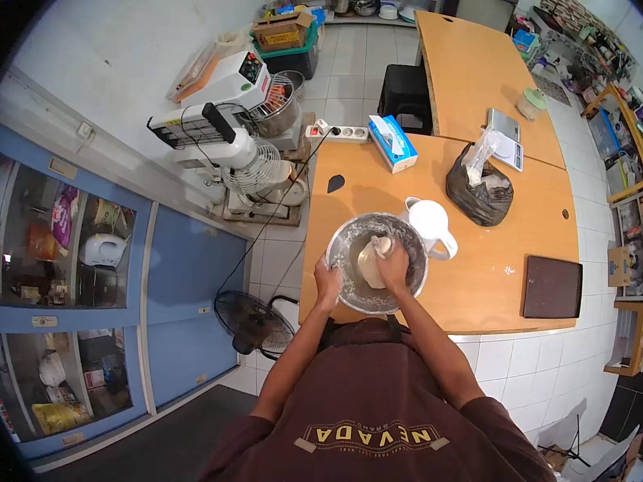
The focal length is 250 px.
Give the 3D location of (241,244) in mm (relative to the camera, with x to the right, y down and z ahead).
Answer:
(-508, 22, 1520)

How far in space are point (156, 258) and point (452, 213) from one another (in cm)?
108.6

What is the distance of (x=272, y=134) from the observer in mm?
1508

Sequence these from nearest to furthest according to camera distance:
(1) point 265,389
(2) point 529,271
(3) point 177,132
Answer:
(1) point 265,389, (2) point 529,271, (3) point 177,132

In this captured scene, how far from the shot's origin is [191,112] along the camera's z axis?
792 millimetres

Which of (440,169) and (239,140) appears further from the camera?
(239,140)

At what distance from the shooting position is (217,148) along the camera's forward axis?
3.247 feet

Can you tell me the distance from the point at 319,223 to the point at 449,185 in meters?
0.474

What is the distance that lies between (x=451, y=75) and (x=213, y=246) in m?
1.461

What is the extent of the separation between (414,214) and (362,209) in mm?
264

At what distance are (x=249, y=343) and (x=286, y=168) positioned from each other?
95.4 cm

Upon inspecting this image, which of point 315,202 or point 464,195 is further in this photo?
point 315,202

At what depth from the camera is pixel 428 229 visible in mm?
570

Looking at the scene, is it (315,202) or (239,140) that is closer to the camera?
(315,202)

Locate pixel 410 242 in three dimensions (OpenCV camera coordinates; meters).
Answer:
(0.226, 0.004, 0.601)

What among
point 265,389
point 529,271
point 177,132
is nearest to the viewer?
point 265,389

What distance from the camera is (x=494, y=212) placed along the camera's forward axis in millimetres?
676

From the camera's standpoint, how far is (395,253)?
545 millimetres

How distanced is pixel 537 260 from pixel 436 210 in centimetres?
53.9

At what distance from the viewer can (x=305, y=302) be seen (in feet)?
2.584

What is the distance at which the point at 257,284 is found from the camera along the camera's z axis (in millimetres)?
1577

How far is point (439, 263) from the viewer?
28.92 inches

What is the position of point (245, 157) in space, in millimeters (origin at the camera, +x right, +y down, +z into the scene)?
(-354, -385, 1059)
